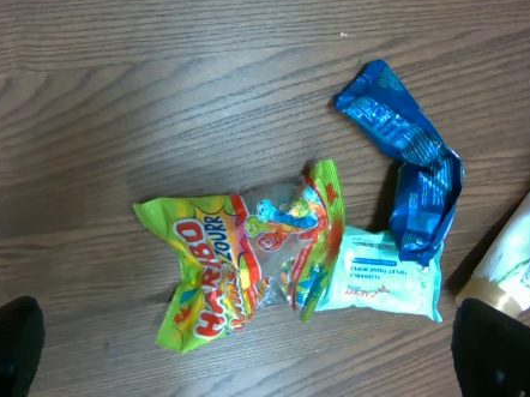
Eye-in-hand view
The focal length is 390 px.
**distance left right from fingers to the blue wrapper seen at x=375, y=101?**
110 millimeters right

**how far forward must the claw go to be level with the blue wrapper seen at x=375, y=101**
247 millimeters

